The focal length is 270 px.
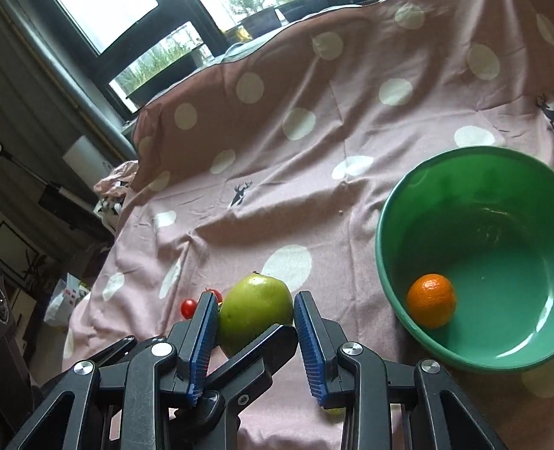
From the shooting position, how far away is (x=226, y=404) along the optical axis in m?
0.07

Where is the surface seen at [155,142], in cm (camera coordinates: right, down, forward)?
(-32.0, -22.3, 64.4)

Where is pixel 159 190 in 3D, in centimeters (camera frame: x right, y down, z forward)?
(-29.6, -9.0, 63.1)

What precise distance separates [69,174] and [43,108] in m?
0.42

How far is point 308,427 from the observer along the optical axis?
16.6cm

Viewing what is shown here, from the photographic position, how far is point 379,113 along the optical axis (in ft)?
1.35

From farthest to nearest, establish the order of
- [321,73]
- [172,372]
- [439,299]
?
[321,73]
[439,299]
[172,372]

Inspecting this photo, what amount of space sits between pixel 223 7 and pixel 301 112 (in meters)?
0.93

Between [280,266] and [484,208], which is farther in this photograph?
[280,266]

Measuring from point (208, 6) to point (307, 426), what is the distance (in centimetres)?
138.1

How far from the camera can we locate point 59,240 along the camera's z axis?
5.224 ft

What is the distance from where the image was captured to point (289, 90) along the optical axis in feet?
1.66

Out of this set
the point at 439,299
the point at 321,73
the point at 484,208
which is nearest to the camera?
the point at 439,299

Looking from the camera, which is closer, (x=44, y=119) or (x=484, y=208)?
(x=484, y=208)

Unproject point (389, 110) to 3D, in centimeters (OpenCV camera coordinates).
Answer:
(19.7, -19.6, 40.5)

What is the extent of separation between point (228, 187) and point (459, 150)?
1.302 ft

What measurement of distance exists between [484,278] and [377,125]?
30.3cm

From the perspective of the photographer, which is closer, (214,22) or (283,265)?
(283,265)

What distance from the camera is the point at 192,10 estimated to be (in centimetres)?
83.1

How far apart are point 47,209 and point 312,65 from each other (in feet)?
4.53

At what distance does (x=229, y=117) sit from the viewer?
575 millimetres

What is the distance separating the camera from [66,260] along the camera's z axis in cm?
172.4

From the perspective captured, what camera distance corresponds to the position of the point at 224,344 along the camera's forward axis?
0.12 m
